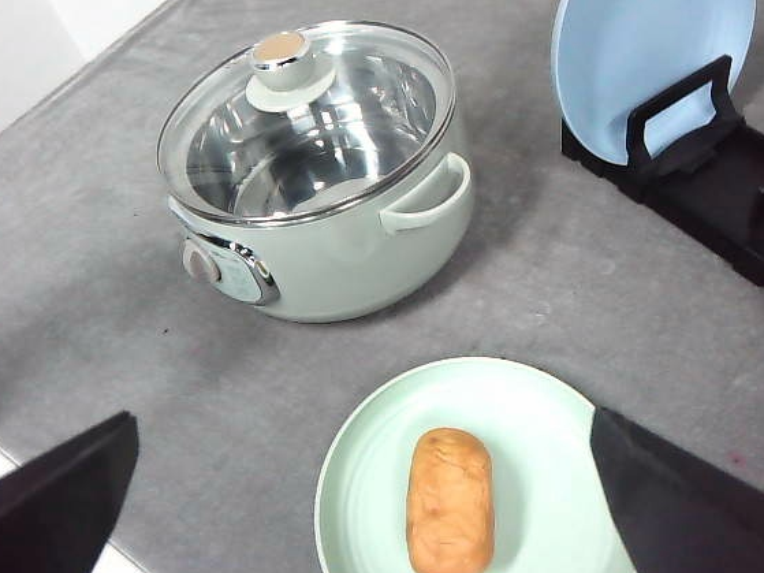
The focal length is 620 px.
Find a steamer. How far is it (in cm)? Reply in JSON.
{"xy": [324, 188], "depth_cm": 59.3}
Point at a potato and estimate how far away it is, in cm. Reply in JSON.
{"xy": [450, 503], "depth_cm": 35.8}
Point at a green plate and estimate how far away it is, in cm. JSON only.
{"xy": [559, 434], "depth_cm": 41.4}
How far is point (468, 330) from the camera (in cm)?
48.9
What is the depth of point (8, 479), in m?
0.084
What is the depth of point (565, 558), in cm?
37.0
